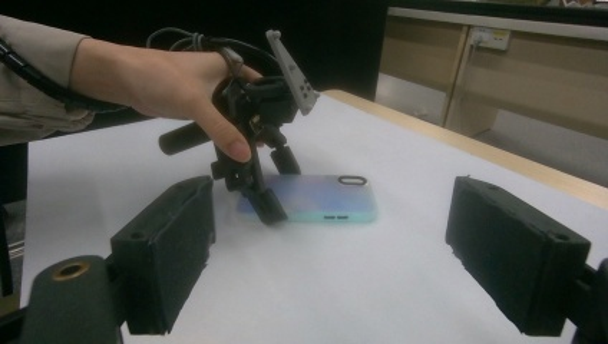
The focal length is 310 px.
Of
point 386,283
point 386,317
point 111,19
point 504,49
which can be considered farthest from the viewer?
point 504,49

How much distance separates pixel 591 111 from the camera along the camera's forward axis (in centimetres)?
126.9

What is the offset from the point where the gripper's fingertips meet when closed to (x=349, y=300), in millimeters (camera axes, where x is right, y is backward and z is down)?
(26, -123, 88)

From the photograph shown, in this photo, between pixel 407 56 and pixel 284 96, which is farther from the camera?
pixel 407 56

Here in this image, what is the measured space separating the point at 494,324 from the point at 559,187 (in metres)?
0.281

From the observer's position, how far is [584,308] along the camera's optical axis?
0.214 feet

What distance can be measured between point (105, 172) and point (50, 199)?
0.063 m

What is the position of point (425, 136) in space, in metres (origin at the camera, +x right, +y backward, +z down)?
(0.188, -0.479, -0.057)

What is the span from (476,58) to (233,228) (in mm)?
1658

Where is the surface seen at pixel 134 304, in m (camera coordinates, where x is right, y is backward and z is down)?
(-0.037, -0.067, 0.029)

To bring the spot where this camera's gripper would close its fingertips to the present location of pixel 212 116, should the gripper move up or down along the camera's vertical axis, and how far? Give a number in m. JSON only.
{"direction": "up", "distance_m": 0.053}

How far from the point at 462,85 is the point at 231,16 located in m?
1.208

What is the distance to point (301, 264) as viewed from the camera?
0.869 ft

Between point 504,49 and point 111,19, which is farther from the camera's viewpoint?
point 504,49

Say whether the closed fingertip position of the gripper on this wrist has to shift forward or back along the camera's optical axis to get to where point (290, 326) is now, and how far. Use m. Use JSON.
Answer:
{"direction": "forward", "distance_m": 0.105}

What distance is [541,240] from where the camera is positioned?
0.221 feet

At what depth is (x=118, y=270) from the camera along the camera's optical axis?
0.212 feet

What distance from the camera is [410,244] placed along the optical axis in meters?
0.286

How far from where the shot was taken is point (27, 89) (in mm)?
244

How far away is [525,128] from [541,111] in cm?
81.3

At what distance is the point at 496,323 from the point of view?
22.0 cm

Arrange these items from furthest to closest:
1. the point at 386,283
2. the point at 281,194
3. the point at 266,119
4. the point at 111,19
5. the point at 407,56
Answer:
the point at 407,56 → the point at 111,19 → the point at 281,194 → the point at 266,119 → the point at 386,283

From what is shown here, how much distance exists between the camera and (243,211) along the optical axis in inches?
12.76

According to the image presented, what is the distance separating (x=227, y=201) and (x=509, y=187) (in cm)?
32.9

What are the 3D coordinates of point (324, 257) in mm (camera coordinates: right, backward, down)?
(19, -272, 73)

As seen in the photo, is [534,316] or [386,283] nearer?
[534,316]

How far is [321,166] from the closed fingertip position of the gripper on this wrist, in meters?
0.292
